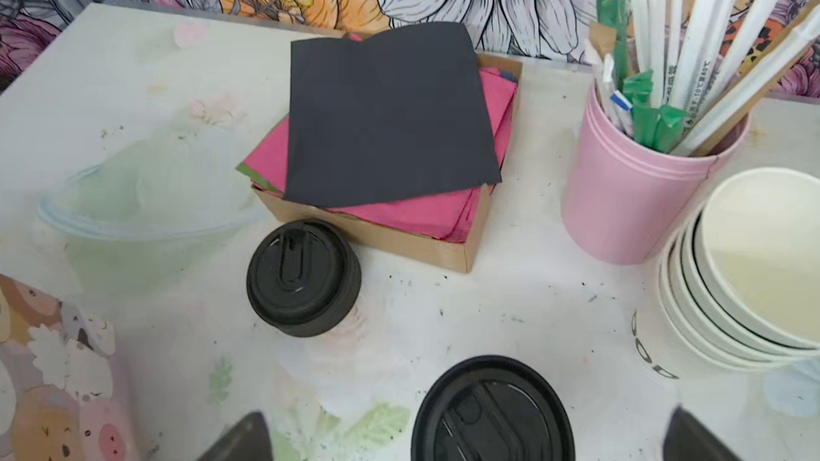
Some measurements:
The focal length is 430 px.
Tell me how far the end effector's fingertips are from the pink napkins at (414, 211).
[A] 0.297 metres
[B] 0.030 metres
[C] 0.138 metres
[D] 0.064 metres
A
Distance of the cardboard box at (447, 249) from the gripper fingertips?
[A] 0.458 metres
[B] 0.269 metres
B
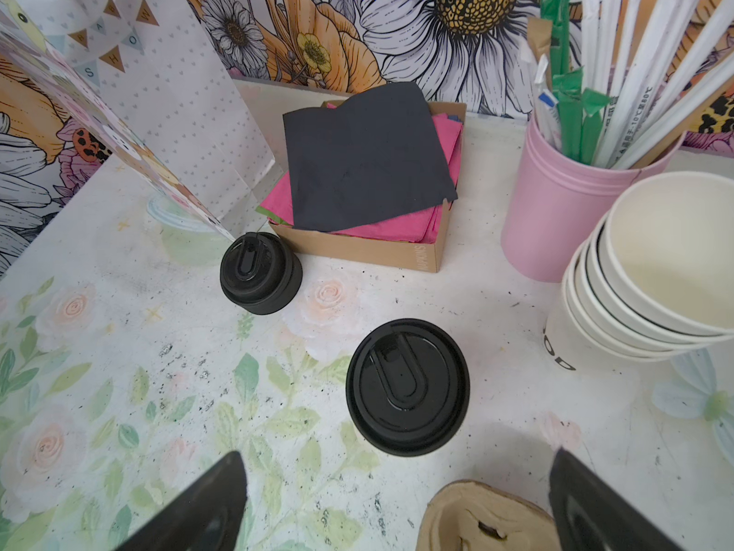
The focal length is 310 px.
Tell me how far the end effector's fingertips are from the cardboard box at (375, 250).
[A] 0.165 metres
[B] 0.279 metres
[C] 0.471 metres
B
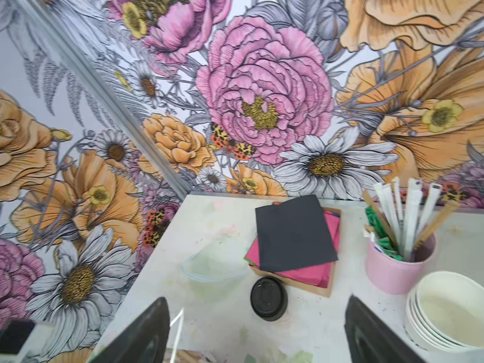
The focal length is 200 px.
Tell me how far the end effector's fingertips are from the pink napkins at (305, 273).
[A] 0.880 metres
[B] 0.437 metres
B
